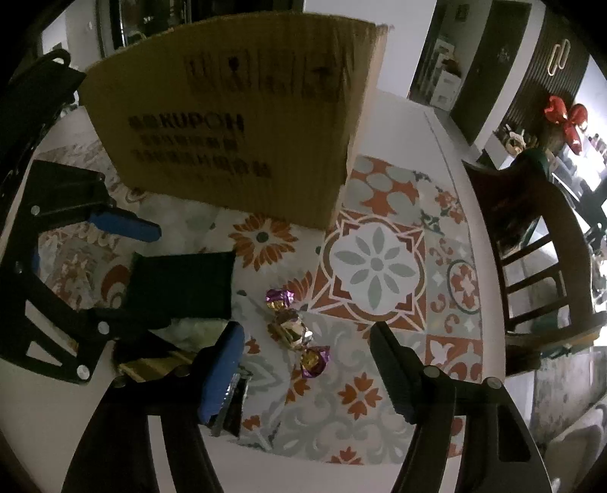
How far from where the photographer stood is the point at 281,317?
137mm

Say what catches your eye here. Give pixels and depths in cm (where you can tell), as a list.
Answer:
- dark wooden chair (531, 235)
- printed cardboard box (243, 125): 11.0 cm
- dark green snack packet (182, 284): 14.4 cm

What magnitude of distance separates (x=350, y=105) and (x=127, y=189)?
0.25m

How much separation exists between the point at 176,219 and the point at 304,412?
7.15 inches

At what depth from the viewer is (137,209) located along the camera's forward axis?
183 millimetres

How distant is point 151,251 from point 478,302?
0.939 ft

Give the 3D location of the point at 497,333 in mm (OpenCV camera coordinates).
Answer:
(171, 66, 151)

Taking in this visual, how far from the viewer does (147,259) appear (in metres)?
0.15

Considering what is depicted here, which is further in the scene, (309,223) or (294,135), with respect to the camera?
(309,223)

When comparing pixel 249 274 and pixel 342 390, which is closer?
pixel 342 390

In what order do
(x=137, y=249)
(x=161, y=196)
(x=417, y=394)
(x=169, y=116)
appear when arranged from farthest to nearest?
(x=161, y=196)
(x=137, y=249)
(x=169, y=116)
(x=417, y=394)

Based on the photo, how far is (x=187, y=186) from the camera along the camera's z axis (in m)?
0.17

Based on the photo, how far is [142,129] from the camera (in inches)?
4.68

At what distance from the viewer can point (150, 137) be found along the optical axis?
12.6cm

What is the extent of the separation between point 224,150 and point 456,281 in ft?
0.68

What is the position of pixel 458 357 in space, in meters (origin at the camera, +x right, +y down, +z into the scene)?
(0.118, 0.075, 0.143)

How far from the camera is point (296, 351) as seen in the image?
139 mm

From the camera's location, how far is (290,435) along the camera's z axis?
4.46 inches
